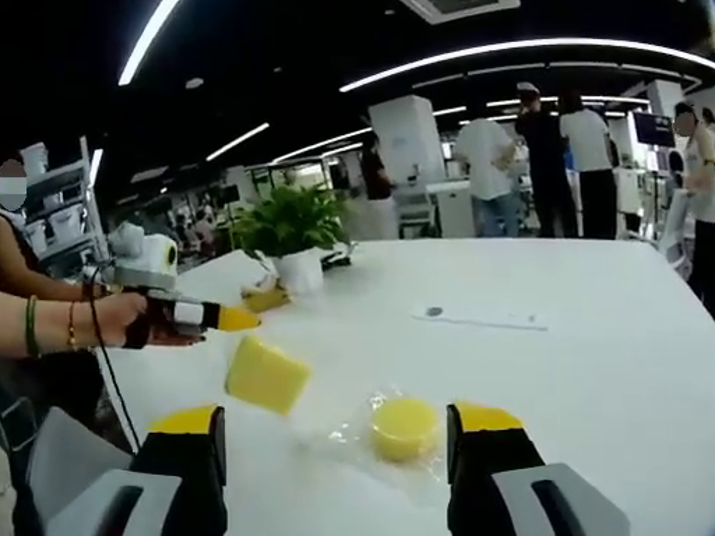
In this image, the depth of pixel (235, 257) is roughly 1.795 meters.
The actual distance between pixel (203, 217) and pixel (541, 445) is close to 5.927 meters.
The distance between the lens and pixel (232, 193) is 5.230 meters.
